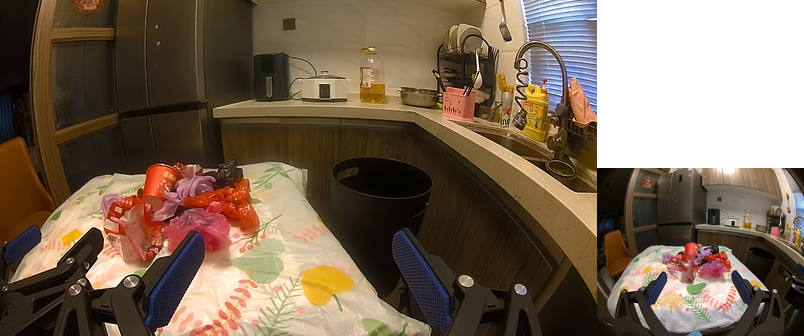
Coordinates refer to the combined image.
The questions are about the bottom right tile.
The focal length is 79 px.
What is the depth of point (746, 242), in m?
0.935
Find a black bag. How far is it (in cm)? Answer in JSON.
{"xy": [714, 247], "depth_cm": 46.8}
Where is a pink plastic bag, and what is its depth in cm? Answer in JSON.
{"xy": [713, 268], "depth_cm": 29.4}
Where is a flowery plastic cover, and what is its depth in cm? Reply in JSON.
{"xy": [669, 298], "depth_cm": 21.5}
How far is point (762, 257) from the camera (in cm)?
48.5
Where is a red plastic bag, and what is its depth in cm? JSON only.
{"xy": [718, 257], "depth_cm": 40.1}
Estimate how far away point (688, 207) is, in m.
0.923
